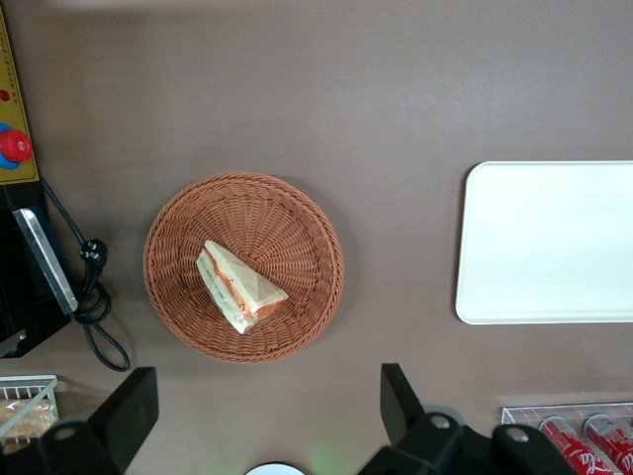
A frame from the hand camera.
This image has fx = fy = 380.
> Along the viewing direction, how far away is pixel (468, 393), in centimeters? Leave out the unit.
67.6
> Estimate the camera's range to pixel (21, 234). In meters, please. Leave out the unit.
0.523
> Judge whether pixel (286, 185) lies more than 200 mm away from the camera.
Yes
